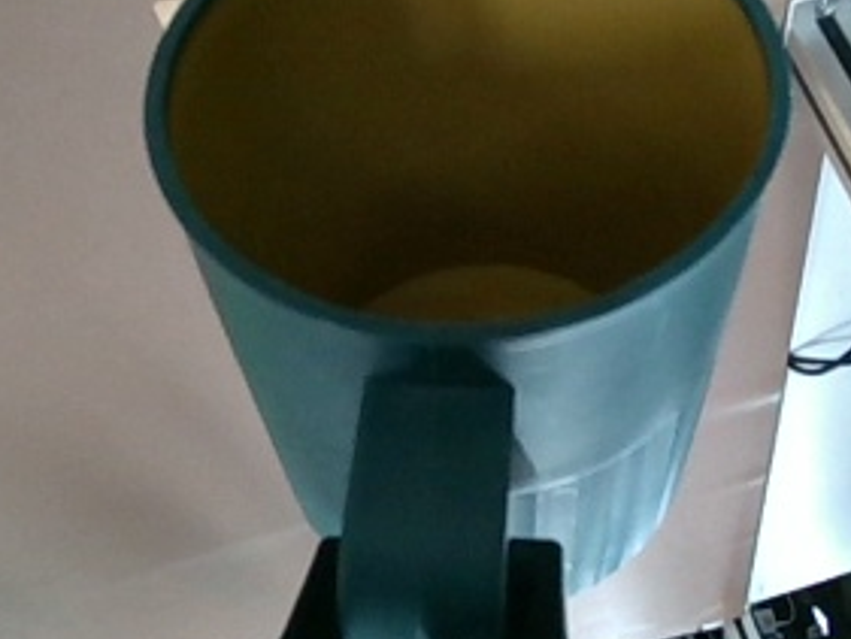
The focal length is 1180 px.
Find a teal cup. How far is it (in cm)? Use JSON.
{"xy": [470, 116], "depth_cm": 20.4}
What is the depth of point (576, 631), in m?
1.465
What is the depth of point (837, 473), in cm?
125.9
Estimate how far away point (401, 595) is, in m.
0.126
